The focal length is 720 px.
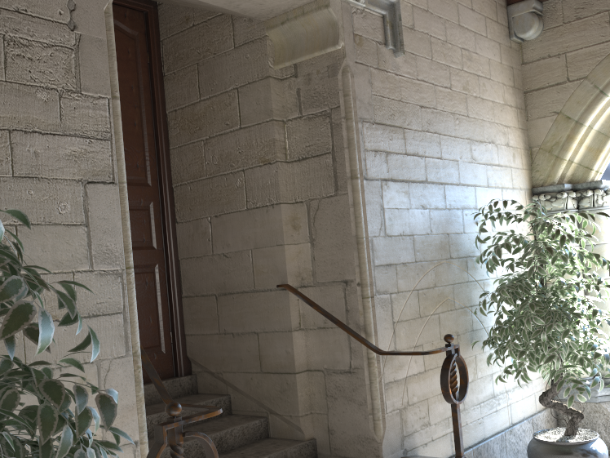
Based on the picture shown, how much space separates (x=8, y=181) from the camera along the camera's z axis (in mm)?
1982

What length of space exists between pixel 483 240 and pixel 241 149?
1443 mm

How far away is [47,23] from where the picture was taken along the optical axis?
214cm

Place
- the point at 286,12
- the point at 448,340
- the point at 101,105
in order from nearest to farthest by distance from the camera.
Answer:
the point at 101,105 < the point at 448,340 < the point at 286,12

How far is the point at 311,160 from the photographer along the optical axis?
3.46 meters

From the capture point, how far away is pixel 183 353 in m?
3.89

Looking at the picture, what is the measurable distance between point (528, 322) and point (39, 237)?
246cm

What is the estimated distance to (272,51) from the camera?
3548mm

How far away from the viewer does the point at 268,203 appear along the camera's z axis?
3.52m

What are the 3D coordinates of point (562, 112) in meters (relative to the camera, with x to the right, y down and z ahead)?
(1.66, -0.75, 4.76)

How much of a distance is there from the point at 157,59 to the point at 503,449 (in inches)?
115

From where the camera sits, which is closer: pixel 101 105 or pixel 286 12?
pixel 101 105

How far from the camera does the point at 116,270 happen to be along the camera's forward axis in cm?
223

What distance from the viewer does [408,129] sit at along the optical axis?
12.2 ft

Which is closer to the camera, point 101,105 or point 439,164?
point 101,105

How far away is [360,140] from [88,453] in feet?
7.92

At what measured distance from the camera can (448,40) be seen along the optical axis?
13.6 feet

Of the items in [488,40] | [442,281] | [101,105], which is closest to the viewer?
[101,105]

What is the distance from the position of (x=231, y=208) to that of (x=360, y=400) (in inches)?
45.6

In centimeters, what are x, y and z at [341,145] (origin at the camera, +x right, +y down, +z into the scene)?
(17, -38, 335)

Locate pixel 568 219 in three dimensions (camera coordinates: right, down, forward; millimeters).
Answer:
(1420, -51, 3947)

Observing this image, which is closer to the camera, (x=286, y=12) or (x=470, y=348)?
(x=286, y=12)

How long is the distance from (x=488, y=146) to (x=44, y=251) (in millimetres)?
3064
